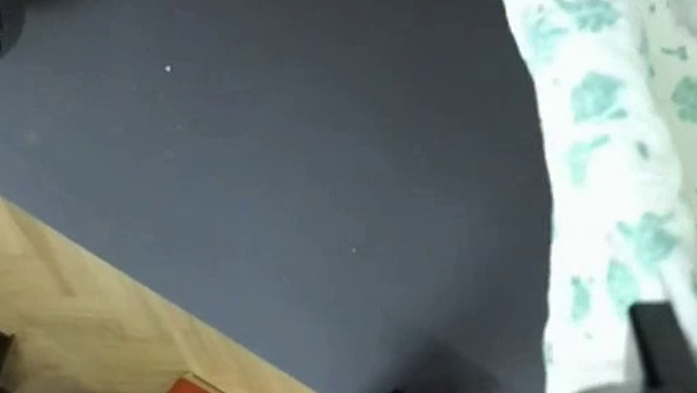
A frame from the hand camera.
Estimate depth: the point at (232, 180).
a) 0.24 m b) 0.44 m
b) 0.44 m

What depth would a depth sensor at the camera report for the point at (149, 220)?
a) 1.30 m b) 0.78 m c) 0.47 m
c) 0.47 m

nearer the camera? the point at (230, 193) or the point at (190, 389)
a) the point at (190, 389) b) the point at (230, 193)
b) the point at (230, 193)

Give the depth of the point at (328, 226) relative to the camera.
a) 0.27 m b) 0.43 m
b) 0.43 m

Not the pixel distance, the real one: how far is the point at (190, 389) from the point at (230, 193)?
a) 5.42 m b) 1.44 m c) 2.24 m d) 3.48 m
b) 1.44 m

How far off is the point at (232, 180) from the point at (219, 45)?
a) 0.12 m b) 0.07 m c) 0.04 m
b) 0.07 m

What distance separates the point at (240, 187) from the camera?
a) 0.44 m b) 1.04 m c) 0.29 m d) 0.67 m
a) 0.44 m

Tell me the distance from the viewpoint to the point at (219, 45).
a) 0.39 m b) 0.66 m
a) 0.39 m

